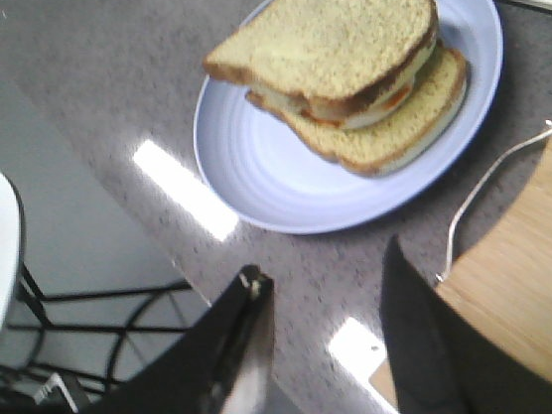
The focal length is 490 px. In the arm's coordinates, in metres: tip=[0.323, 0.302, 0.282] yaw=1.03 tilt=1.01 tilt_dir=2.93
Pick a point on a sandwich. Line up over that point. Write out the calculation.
Sandwich: at (345, 59)
Where the gripper would land: (485, 389)
Error right in the picture ~ -0.031 m
Error up in the picture ~ 0.173 m
Picture right, in the arm's axes = (cos(yaw), sin(yaw)) = (cos(1.03), sin(1.03)) = (0.515, 0.857)
Picture up, in the arm's axes = (-sin(yaw), cos(yaw)) = (-0.857, 0.515)
Move = error right * picture right + error up * picture up = -0.031 * (0.515, 0.857) + 0.173 * (-0.857, 0.515) = (-0.164, 0.063) m
New position = tip + move = (0.323, 0.302) + (-0.164, 0.063) = (0.159, 0.365) m
Distance to move = sqrt((-0.164)**2 + 0.063**2) = 0.176 m
Lined up already (within 0.02 m)? 0.176 >= 0.02, so no
